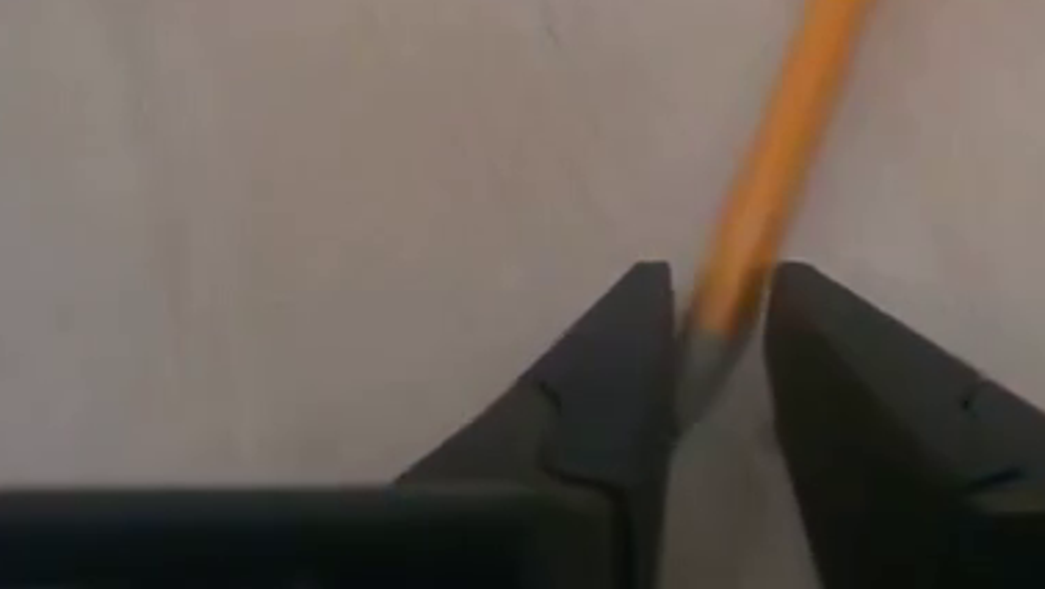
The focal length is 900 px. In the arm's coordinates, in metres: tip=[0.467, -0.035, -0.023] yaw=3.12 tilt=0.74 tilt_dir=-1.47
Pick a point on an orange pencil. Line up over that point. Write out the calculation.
Orange pencil: at (830, 56)
Where the gripper would land: (737, 330)
Error right in the image ≈ 0.014 m
Error up in the image ≈ 0.038 m
Image right, in the arm's axes = (cos(yaw), sin(yaw)) = (cos(3.12), sin(3.12)) = (-1.000, 0.022)
Image up, in the arm's axes = (-sin(yaw), cos(yaw)) = (-0.022, -1.000)
Move = error right × image right + error up × image up = 0.014 × (-1.000, 0.022) + 0.038 × (-0.022, -1.000) = (-0.015, -0.038) m
Target = tip + move = (0.467, -0.035) + (-0.015, -0.038) = (0.452, -0.073) m
Length of the move = √((-0.015)² + (-0.038)²) = 0.041 m
Lined up before moving (within 0.02 m)? 0.041 ≥ 0.02, so no
